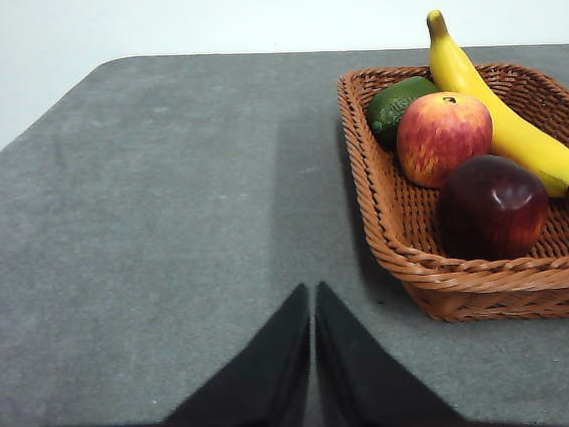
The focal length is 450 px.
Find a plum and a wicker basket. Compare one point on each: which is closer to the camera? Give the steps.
Plum: pixel (491, 206), depth ≈ 25.7 cm
Wicker basket: pixel (406, 258), depth ≈ 21.7 cm
Compare the depths: 21.7 < 25.7
Closer to the camera: wicker basket
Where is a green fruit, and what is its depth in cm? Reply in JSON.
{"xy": [396, 107], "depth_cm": 38.3}
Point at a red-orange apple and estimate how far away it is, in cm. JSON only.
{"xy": [443, 137], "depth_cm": 32.0}
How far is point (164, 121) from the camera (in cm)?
49.7
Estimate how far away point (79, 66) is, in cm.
69.9
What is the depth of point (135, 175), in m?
0.402
